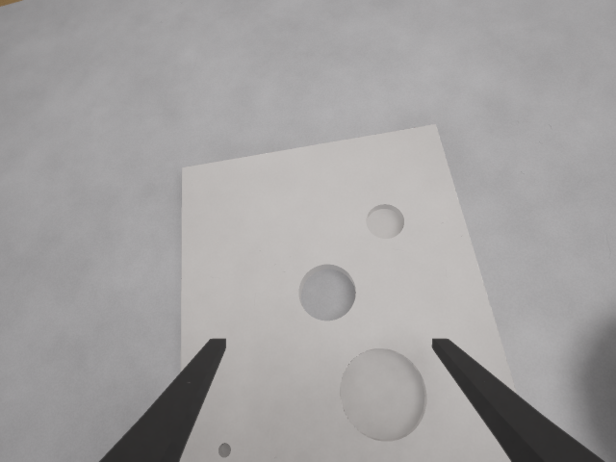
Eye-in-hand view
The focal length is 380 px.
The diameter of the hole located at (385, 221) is 1.8 centimeters.
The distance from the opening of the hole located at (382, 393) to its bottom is 0.5 centimeters.
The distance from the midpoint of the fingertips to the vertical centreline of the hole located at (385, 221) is 6.3 centimeters.
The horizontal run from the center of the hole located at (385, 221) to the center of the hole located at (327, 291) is 4.4 centimeters.
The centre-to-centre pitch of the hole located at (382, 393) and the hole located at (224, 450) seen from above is 6.8 centimeters.
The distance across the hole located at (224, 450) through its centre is 0.5 centimeters.
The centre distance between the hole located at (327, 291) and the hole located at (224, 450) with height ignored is 7.6 centimeters.
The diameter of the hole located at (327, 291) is 2.6 centimeters.
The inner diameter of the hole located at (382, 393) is 3.5 centimeters.
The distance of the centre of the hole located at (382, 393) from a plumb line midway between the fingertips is 2.6 centimeters.
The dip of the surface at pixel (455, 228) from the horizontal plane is 0°.
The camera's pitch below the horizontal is 68°.
